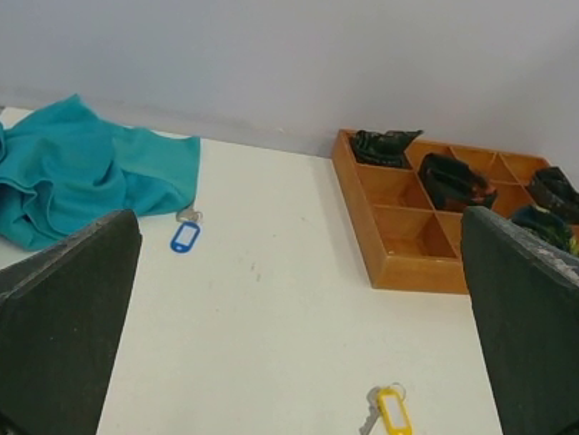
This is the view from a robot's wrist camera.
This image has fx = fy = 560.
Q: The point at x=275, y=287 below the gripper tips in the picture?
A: yes
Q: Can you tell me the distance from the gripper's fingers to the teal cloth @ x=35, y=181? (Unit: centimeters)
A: 44.5 cm
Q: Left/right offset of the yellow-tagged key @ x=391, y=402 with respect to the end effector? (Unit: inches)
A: right: 3.0 in
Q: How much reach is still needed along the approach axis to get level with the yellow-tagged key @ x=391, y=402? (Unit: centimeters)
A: 5.8 cm
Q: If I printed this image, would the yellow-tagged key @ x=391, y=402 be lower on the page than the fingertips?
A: yes
